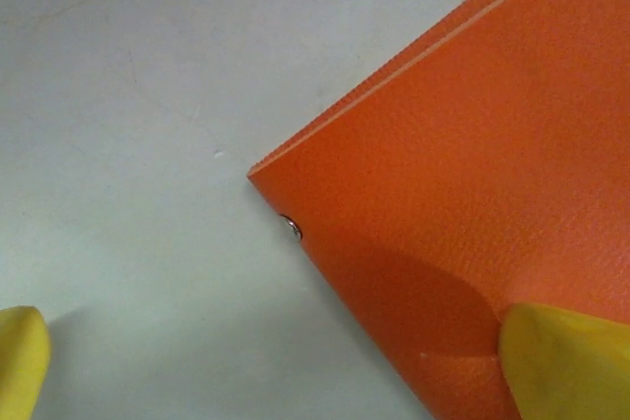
Fingers up or down in cam image for the card holder at (471, 185): up
the card holder at (471, 185) lateral side: right
